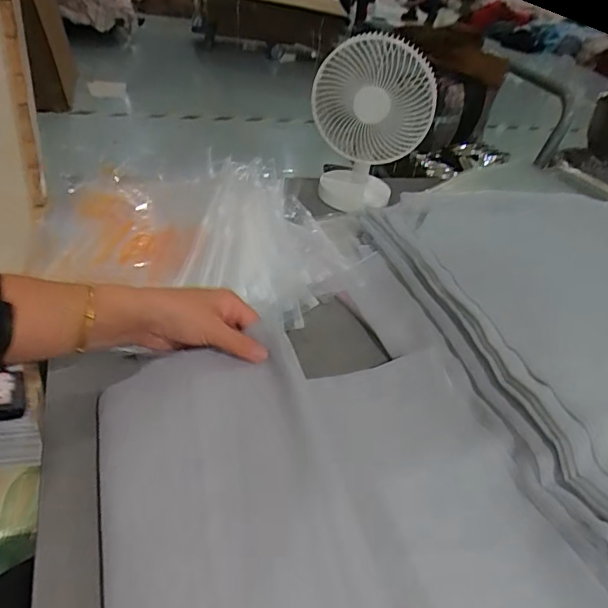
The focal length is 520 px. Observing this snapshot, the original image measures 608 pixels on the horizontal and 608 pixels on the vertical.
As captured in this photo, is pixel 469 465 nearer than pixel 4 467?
Yes

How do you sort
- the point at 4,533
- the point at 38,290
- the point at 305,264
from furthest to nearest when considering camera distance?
the point at 4,533
the point at 305,264
the point at 38,290

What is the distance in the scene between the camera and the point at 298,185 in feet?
3.095

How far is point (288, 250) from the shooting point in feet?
2.326

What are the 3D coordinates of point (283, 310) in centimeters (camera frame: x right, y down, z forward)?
(-2.3, 0.8, 60.5)

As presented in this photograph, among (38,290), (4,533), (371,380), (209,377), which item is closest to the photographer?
(38,290)

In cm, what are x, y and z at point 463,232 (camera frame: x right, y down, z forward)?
(22.4, -10.0, 73.2)

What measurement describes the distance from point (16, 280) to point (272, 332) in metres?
0.215

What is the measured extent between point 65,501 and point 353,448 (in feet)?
0.810

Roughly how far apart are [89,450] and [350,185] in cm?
63.9

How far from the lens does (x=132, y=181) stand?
2.635 feet

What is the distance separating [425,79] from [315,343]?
1.606 ft

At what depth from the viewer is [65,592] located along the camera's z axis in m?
0.387

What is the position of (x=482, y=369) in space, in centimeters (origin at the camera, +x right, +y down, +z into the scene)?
(18.7, 6.8, 54.5)

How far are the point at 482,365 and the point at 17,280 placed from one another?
0.443m

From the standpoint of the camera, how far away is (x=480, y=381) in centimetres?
53.9

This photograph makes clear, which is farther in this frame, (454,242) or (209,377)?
(454,242)

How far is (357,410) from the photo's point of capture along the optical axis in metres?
0.524

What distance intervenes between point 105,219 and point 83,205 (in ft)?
0.158

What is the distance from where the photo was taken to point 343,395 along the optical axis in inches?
21.24

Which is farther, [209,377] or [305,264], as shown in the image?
[305,264]

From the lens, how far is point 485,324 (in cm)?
58.0

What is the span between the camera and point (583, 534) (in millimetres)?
413
